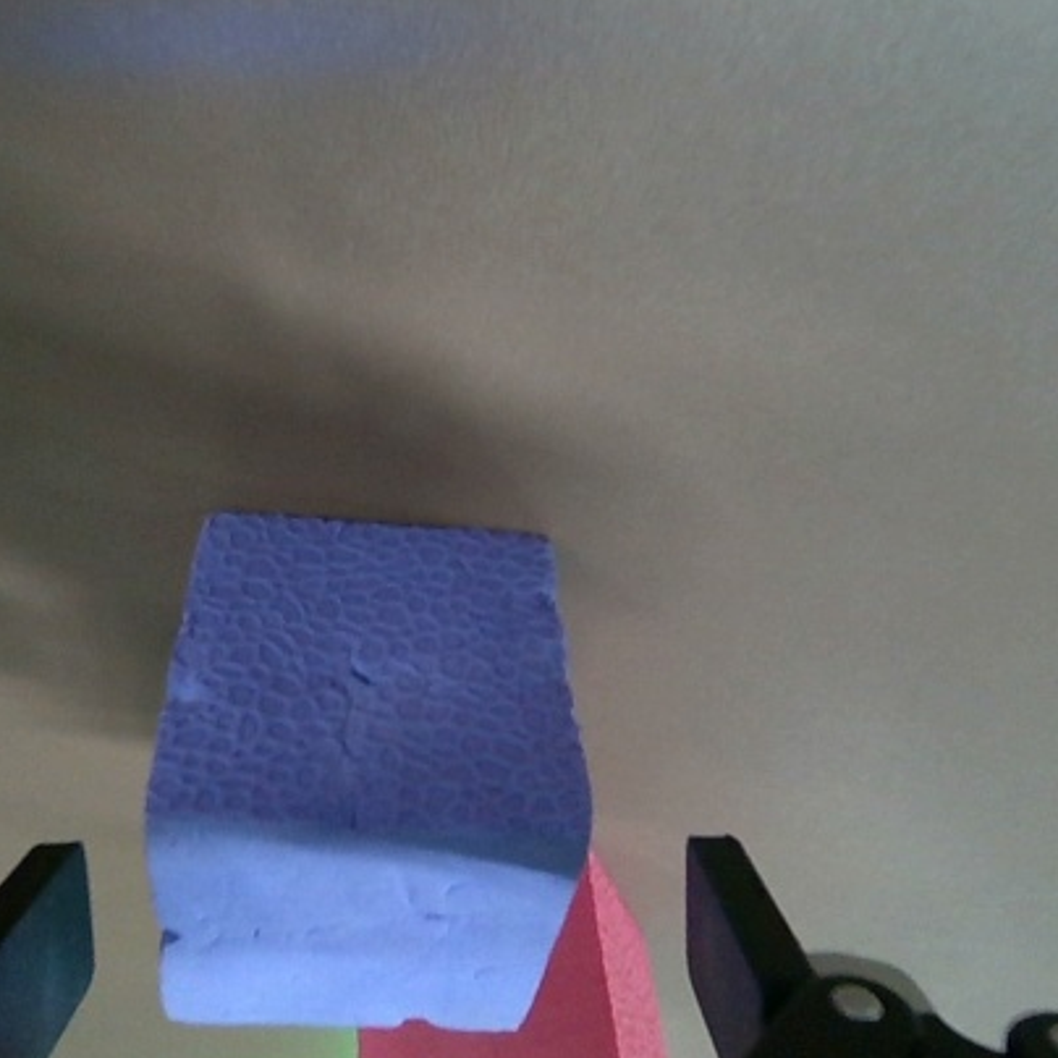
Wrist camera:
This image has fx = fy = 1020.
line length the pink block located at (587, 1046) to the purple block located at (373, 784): 10.8 centimeters.
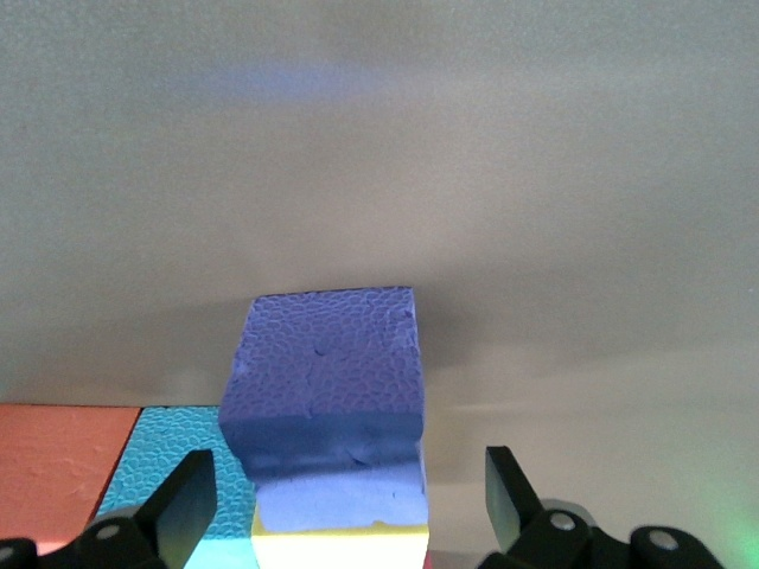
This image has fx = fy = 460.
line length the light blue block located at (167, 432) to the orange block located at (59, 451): 4.2 centimeters.
